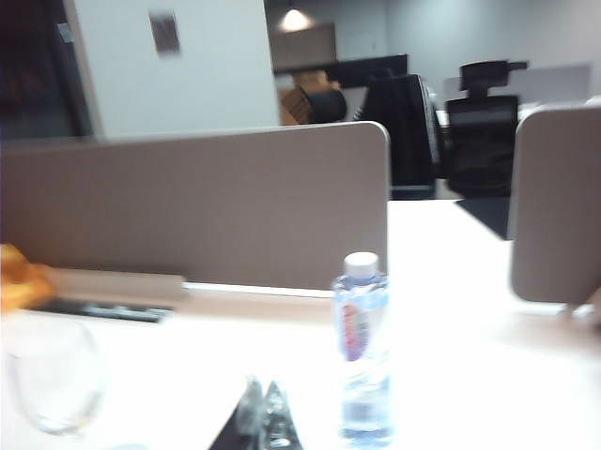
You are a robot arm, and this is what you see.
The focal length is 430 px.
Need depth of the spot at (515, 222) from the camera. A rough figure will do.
0.7 metres.

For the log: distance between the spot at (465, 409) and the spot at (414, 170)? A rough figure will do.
2.3 metres.

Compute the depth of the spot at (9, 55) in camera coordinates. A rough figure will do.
2.0 metres.

